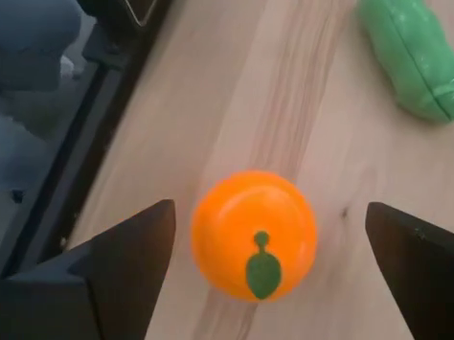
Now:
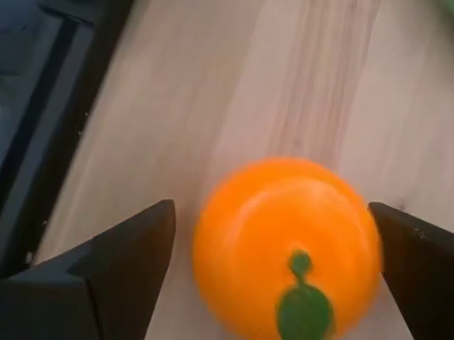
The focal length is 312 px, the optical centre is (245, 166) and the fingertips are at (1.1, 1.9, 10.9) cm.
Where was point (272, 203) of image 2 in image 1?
[245, 202]
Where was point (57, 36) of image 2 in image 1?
[94, 78]
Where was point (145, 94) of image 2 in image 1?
[156, 120]
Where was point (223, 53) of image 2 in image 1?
[216, 91]
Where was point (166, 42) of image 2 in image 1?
[173, 83]
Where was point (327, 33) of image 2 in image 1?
[294, 79]
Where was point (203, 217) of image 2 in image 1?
[198, 211]
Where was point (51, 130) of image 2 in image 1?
[87, 146]
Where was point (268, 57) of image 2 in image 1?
[250, 96]
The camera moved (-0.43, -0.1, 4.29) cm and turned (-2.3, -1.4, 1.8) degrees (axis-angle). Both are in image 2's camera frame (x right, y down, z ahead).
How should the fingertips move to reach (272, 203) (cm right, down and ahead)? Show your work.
In image 1: (245, 202)
Lens distortion: small, but the point shifts too little to triangulate reliably
Estimated depth ~ 8.1 cm
Right of the camera = (x - centre x) * depth / focal length = (272 - 245) * 8.1 / 312 = 0.7 cm
Down from the camera = (y - centre y) * depth / focal length = (203 - 166) * 8.1 / 312 = 1.0 cm
Offset = (right, down, depth) - fingertips = (0.7, 1.0, 8.1) - (1.1, 1.9, 10.9) = (-0.4, -0.9, -2.8) cm
If I closed now, would that point be between the fingertips? no
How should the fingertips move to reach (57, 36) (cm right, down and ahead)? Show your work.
In image 1: (94, 78)
Lens distortion: small
Corrected for the turn = (94, 78) rotated by (2.3, 1.4, -1.8) degrees = (99, 70)
Shift in x = 99 - 57 = 42 px
Pixels from centre = 99 - 245 = -146 px
Depth = (focal length * move right - pixels from centre * move ahead) / shift = (312 * (-0.43) - (-146) * 4.29) / 42 = (-134.16 - (-626.34)) / 42 = 492.18 / 42 = 11.7 cm
Right of the camera = (x - centre x) * depth / focal length = (57 - 245) * 11.7 / 312 = -7.0 cm
Down from the camera = (y - centre y) * depth / focal length = (36 - 166) * 11.7 / 312 = -4.9 cm
Offset = (right, down, depth) - fingertips = (-7.0, -4.9, 11.7) - (1.1, 1.9, 10.9) = (-8.1, -6.8, 0.8) cm
If I closed now, would that point be between the fingertips? no
